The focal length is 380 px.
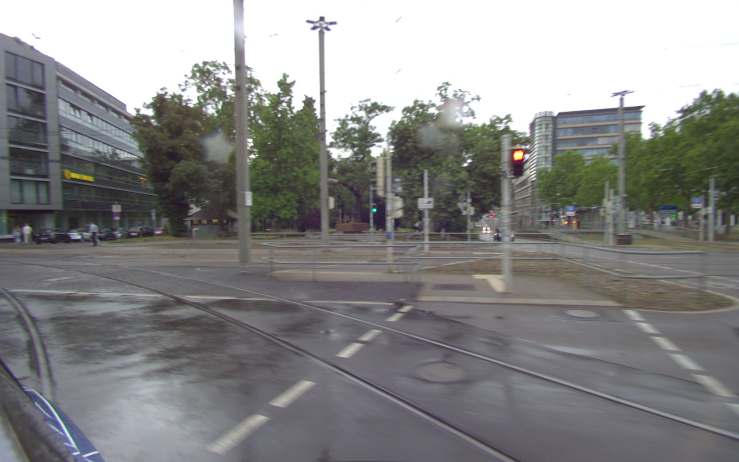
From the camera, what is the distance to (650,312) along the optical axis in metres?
6.12

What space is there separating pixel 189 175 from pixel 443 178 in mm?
21269

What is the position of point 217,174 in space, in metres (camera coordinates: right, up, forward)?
(-13.79, 5.08, 36.25)

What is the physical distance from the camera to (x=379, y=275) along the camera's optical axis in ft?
39.0

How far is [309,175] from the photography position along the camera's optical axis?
3319cm

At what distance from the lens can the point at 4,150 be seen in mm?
37133

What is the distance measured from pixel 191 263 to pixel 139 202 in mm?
57033

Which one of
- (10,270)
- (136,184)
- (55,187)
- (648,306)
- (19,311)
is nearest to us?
(648,306)

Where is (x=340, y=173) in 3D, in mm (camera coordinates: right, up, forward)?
(-2157, 5110, 35989)

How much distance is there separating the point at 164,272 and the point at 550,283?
12.5m

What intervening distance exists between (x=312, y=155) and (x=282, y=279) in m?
24.9

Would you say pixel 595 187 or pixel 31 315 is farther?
pixel 595 187

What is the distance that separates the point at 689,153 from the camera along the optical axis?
3521 centimetres

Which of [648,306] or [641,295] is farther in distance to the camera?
[641,295]

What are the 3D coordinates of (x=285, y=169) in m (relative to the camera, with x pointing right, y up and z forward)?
(-6.55, 4.94, 32.18)

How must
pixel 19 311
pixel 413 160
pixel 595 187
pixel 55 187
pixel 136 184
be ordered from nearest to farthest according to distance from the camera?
pixel 19 311, pixel 413 160, pixel 55 187, pixel 136 184, pixel 595 187

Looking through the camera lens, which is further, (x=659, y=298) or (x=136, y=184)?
(x=136, y=184)

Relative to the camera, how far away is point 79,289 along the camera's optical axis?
969cm

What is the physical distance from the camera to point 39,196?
133 ft

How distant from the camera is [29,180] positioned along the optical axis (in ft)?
130

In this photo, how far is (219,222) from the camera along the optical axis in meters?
48.8

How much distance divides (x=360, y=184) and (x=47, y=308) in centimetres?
3283

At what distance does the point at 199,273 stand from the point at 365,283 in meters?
6.38
